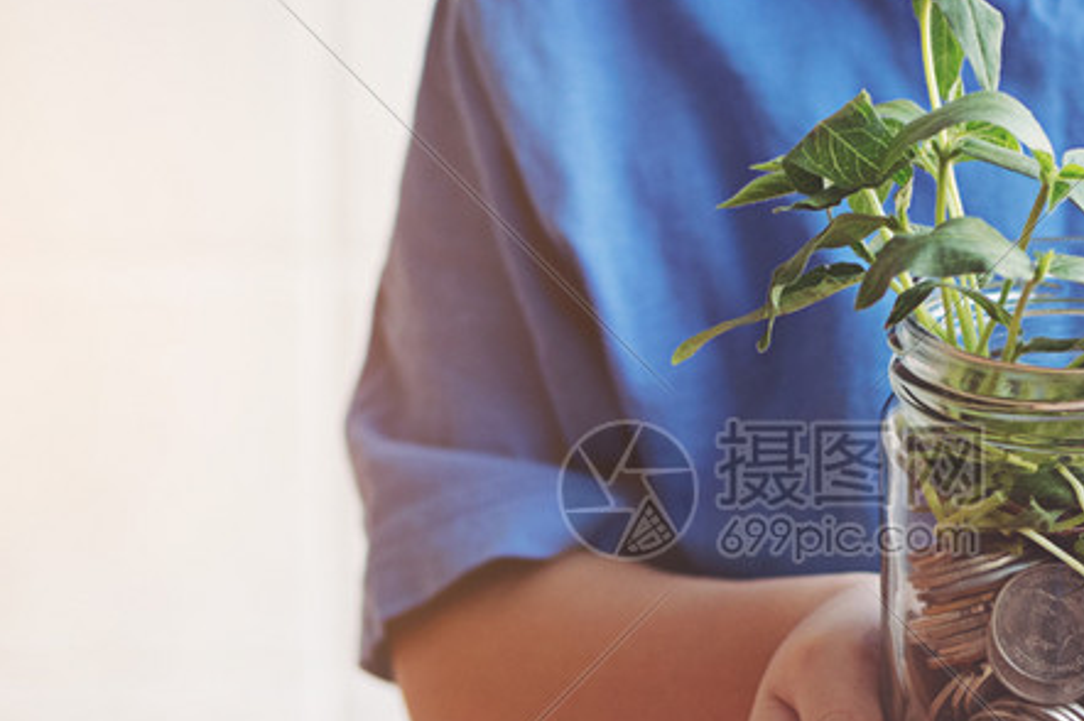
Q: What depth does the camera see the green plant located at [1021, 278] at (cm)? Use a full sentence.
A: Measured from the camera, the green plant located at [1021, 278] is 51.2 cm away.
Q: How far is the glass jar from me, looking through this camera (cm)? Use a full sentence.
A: The estimated depth of the glass jar from the camera is 52.0 cm.
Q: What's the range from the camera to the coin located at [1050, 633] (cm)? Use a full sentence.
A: Relative to the camera, the coin located at [1050, 633] sits at a depth of 52.5 cm.
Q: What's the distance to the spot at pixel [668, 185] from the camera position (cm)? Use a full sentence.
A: The distance between the lens and the spot at pixel [668, 185] is 71.3 cm.
